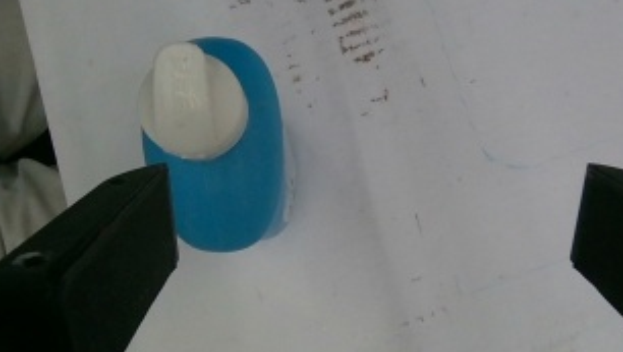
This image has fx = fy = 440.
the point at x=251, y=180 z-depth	16.1 centimetres
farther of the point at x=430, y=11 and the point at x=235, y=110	the point at x=430, y=11
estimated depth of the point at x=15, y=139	52.1 centimetres
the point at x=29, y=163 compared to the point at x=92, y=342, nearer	the point at x=92, y=342
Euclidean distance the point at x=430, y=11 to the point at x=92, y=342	33.4 centimetres
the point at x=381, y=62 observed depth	33.3 centimetres
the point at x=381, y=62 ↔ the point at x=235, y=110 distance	21.9 centimetres
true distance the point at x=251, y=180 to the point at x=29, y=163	44.0 centimetres
